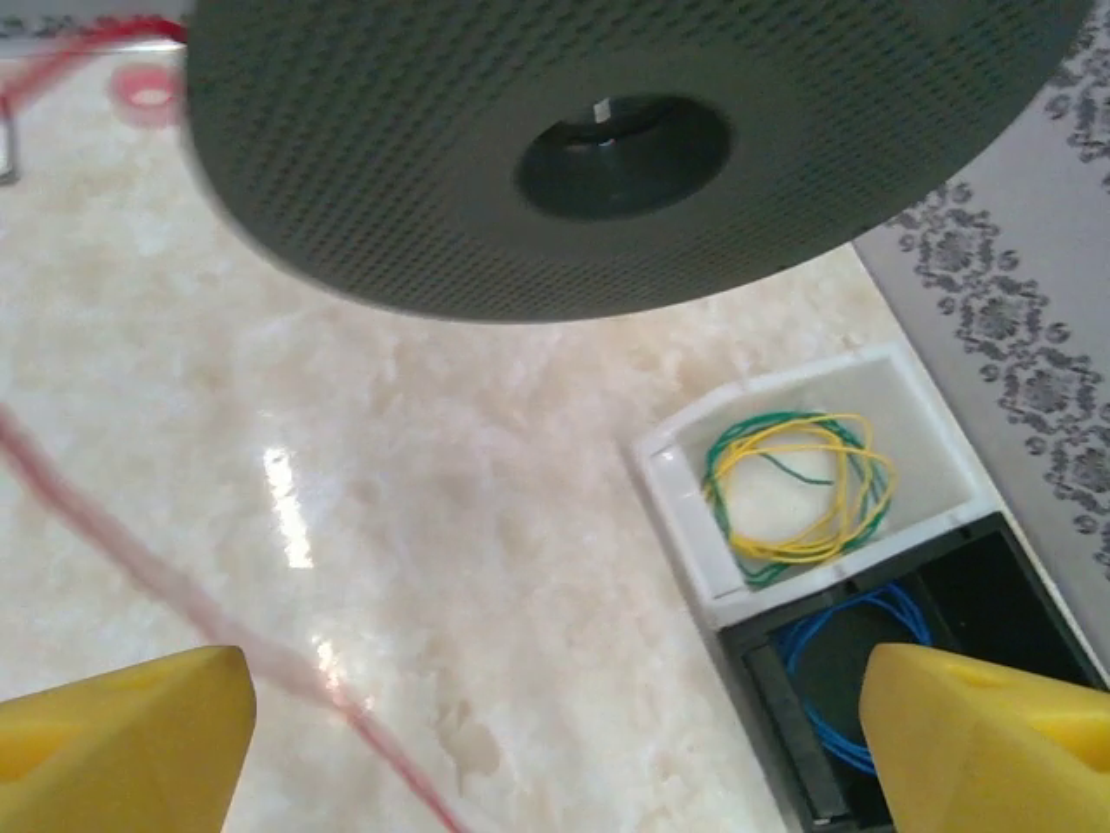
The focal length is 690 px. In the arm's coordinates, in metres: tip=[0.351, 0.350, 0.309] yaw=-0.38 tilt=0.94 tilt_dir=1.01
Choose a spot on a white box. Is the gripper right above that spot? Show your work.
White box: pixel (876, 382)
Going straight down, the gripper lands at: (420, 745)
Error right in the image ≈ 0.271 m
Error up in the image ≈ 0.212 m
Image right, in the arm's axes = (cos(yaw), sin(yaw)) = (cos(-0.38), sin(-0.38)) = (0.929, -0.371)
Image up, in the arm's axes = (-sin(yaw), cos(yaw)) = (0.371, 0.929)
Move = error right × image right + error up × image up = 0.271 × (0.929, -0.371) + 0.212 × (0.371, 0.929) = (0.330, 0.096) m
New position = tip + move = (0.351, 0.350) + (0.330, 0.096) = (0.681, 0.446) m
Distance to move = √(0.330² + 0.096²) = 0.344 m
Lined up (within 0.02 m)? 0.344 ≥ 0.02, so no
